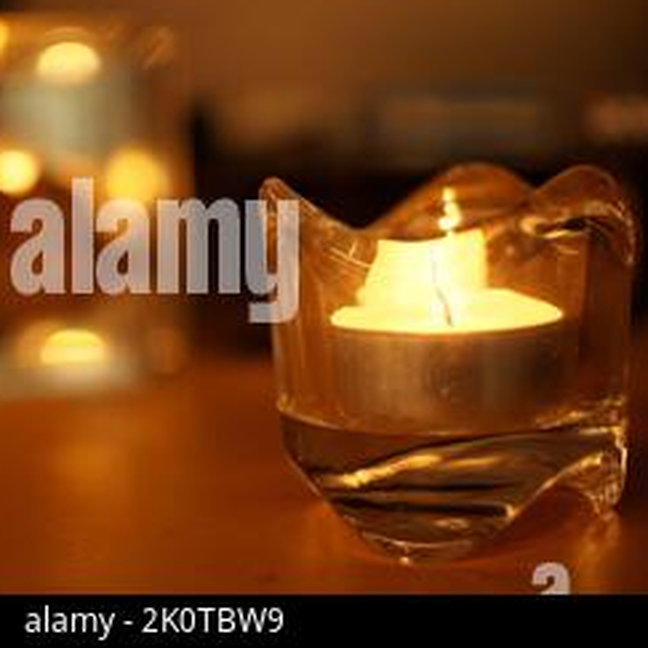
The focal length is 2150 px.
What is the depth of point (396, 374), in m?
0.344
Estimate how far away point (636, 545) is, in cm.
34.8
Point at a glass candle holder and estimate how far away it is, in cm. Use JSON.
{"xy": [460, 356], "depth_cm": 34.3}
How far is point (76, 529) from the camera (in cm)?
36.7
